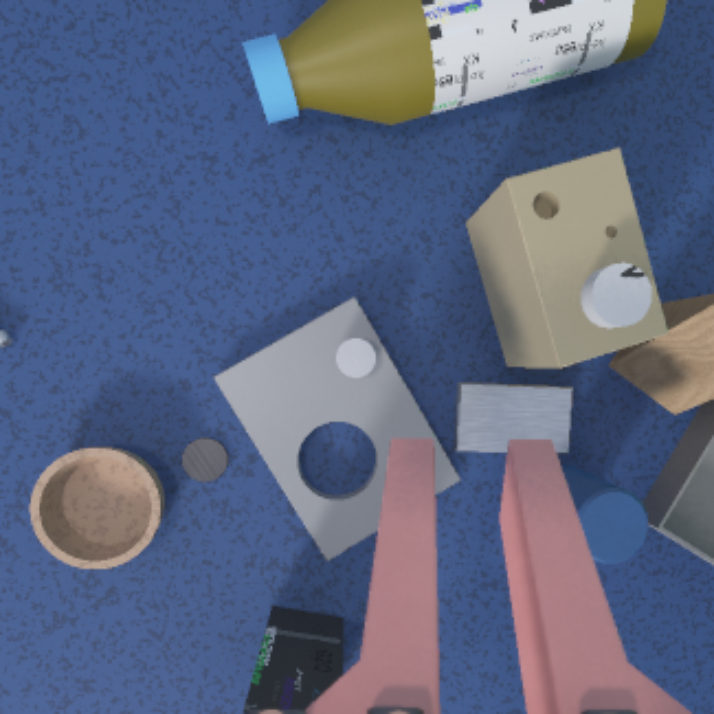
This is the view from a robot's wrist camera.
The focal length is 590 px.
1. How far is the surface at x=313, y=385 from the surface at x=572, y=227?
12.7 centimetres
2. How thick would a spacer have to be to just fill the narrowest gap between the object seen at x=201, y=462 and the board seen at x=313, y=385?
1.4 centimetres
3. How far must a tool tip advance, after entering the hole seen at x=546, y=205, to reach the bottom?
0.8 centimetres
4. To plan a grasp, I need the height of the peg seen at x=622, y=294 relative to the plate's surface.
1.0 centimetres
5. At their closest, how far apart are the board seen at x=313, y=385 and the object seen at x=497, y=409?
0.5 centimetres
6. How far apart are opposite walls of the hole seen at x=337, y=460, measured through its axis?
3.6 centimetres
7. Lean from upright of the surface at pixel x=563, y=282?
90°
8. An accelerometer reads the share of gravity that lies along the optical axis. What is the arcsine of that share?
88°
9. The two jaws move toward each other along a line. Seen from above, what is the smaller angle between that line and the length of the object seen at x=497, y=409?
2°
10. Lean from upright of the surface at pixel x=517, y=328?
0°
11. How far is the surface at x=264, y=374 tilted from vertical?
90°
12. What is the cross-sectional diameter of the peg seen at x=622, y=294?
2.2 centimetres
